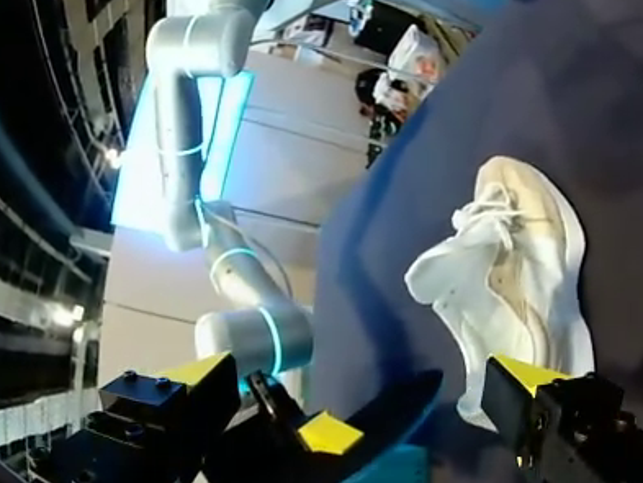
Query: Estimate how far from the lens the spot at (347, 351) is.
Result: 78.1 cm.
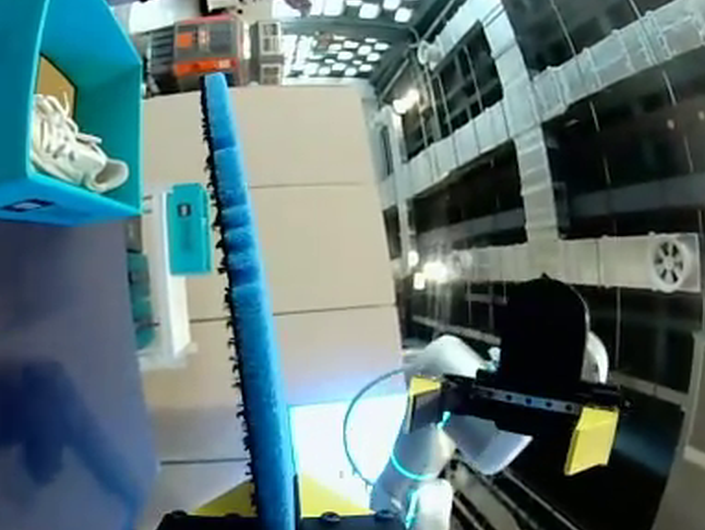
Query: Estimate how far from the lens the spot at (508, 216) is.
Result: 554.6 cm.
